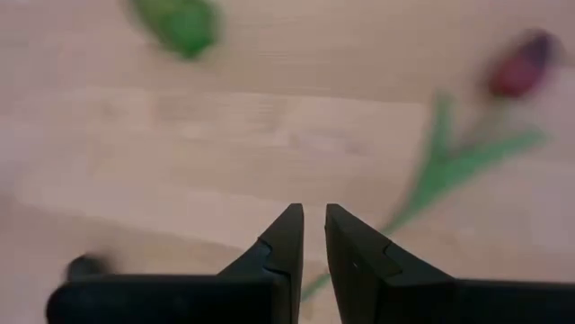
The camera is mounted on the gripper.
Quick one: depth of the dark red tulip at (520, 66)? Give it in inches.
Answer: 7.7 inches.
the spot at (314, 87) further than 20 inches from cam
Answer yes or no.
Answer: No.
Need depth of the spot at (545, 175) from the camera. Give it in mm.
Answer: 211 millimeters.
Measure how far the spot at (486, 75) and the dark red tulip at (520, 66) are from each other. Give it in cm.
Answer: 3.0 centimeters.
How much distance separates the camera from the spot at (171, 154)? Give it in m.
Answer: 0.285 meters.
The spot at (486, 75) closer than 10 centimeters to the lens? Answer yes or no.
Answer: No.
